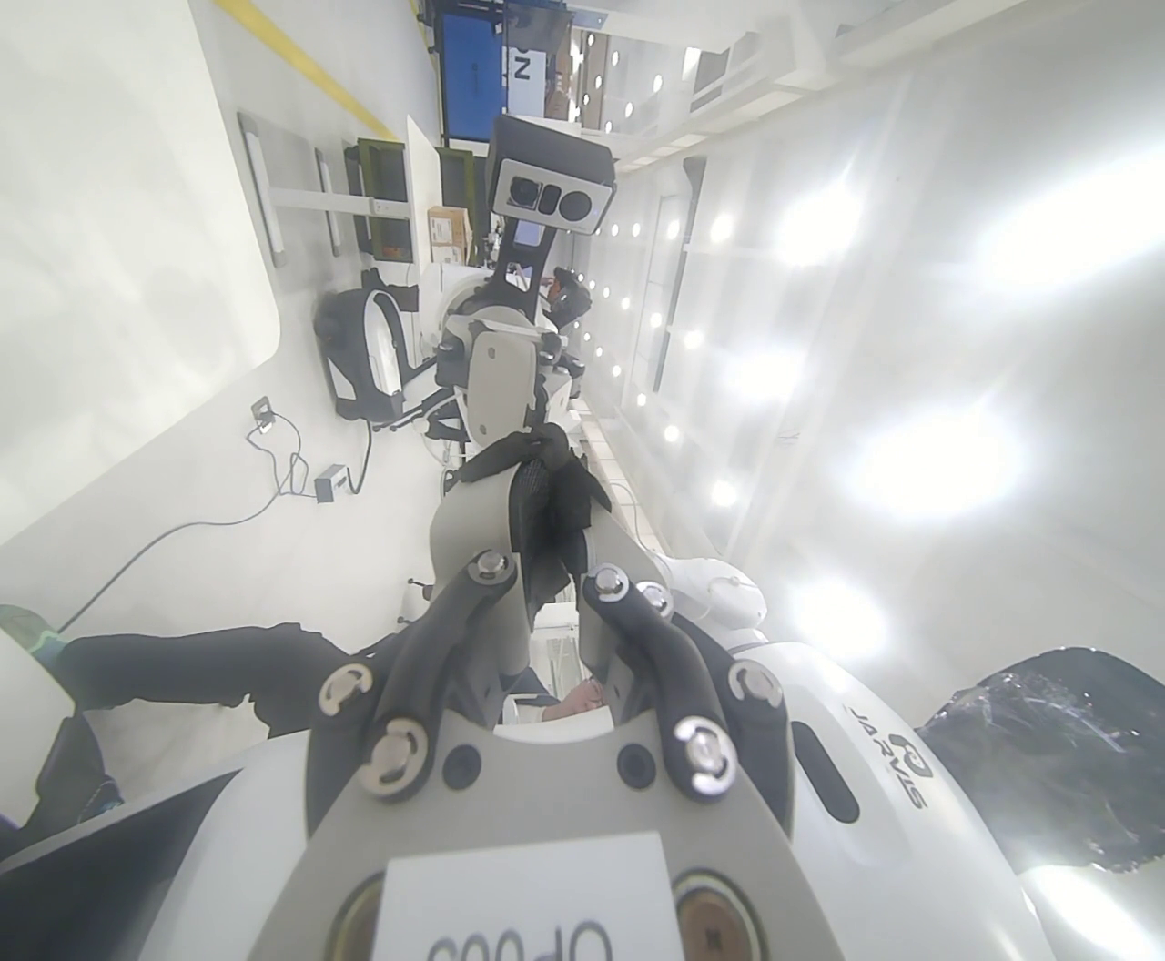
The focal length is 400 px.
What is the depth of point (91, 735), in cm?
60.2
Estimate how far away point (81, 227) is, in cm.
26.4
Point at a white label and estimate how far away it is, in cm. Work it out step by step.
Pixel: (596, 899)
Edges: (383, 896), (672, 896)
Apparent size = 672 − 383 = 289 px
Actual size ≈ 3.5 cm
Distance = focal length × actual size / apparent size = 400 × 3.5 / 289 = 4.8 cm
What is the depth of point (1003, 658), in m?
3.094
